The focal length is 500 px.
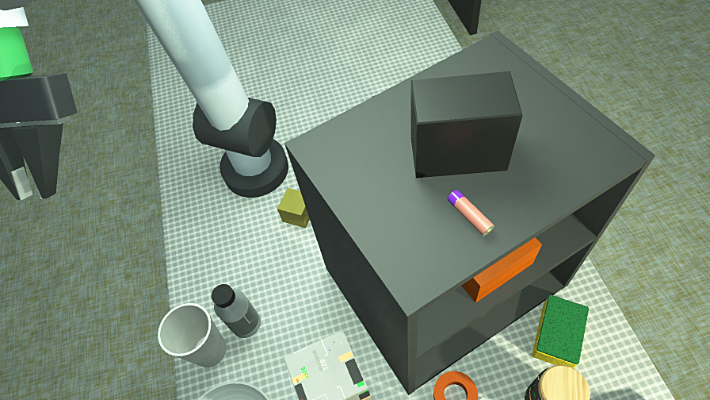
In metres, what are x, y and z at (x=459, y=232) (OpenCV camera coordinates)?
(0.099, 0.030, 0.477)

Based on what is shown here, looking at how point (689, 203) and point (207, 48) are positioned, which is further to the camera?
point (689, 203)

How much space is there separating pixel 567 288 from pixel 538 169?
0.351m

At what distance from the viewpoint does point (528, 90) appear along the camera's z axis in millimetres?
564

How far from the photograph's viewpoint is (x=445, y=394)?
0.713 metres

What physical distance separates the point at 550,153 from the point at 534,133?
0.029 m

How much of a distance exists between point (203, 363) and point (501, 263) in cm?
45.1

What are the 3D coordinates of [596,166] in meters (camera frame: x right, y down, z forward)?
(0.241, -0.034, 0.502)

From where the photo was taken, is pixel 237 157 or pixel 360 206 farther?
pixel 237 157

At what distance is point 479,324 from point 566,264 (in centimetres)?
15.3

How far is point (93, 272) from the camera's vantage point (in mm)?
1867

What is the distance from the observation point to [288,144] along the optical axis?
0.553 m

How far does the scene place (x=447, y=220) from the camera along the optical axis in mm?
485

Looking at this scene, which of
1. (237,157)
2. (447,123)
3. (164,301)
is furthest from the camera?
(164,301)

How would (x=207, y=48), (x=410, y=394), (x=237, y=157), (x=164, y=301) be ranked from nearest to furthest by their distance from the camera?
1. (x=207, y=48)
2. (x=410, y=394)
3. (x=237, y=157)
4. (x=164, y=301)

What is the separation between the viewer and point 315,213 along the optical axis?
61.7 centimetres

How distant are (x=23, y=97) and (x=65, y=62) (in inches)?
96.29

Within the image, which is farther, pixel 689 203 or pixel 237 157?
pixel 689 203

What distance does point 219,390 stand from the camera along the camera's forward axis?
722 millimetres

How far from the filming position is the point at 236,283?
835mm

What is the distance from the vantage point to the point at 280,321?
31.20 inches

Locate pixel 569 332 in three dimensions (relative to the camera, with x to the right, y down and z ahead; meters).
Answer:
(0.300, 0.185, 0.705)

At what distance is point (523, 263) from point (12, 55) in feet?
1.853
